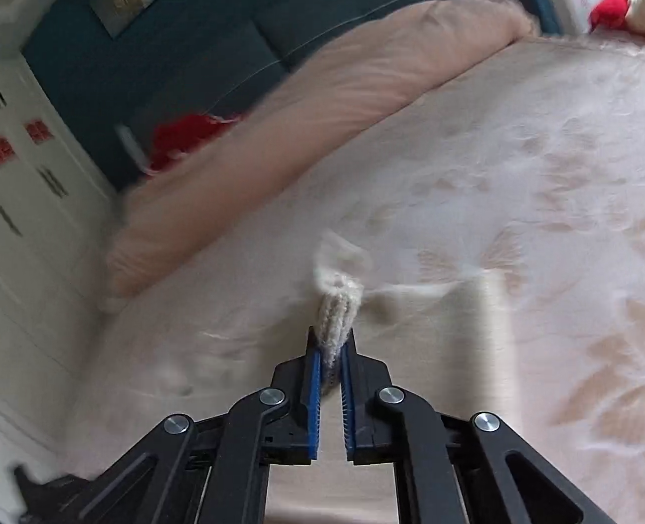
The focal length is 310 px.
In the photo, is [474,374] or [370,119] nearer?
[474,374]

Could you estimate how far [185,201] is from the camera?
0.749 meters

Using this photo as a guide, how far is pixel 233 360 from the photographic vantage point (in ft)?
1.145

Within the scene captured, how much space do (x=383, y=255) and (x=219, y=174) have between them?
551 mm

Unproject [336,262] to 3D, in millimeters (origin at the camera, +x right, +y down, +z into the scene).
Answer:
(18, 1, 384)

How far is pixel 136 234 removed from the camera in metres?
0.806

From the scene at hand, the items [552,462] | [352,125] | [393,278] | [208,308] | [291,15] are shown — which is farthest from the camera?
[291,15]

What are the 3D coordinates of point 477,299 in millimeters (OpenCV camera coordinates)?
(122, 30, 220)

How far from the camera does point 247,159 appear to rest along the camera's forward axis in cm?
72.2

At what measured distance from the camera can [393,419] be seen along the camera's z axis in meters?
0.074

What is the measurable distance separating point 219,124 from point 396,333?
1132 mm

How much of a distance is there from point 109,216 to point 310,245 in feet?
6.038

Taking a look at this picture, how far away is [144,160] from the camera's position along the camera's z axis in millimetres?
1537

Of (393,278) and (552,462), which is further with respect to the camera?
(393,278)

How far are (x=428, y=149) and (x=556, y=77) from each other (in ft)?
1.262

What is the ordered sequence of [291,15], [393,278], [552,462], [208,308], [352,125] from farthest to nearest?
[291,15] > [352,125] > [208,308] > [393,278] > [552,462]

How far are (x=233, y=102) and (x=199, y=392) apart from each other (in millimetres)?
1443

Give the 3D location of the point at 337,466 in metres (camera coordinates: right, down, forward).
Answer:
(0.009, 0.145, 0.184)

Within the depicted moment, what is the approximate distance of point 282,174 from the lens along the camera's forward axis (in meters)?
0.732

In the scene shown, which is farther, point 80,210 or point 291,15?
point 80,210

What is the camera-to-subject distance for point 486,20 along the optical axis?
70.9 centimetres

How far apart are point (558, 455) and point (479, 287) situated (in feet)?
0.483

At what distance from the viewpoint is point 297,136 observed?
28.24 inches
